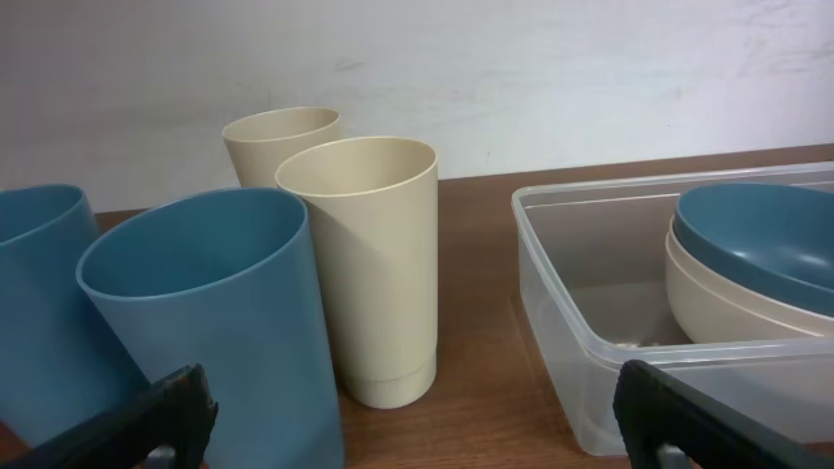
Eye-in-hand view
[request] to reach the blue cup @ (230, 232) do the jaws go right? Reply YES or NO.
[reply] NO.
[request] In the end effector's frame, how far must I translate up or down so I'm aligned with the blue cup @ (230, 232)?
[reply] Down: 1.0 inches.
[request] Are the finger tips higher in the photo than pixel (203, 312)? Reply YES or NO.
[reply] NO.
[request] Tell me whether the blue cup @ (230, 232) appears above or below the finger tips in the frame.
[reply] Above.
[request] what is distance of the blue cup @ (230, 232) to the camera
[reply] About 8.8 inches.
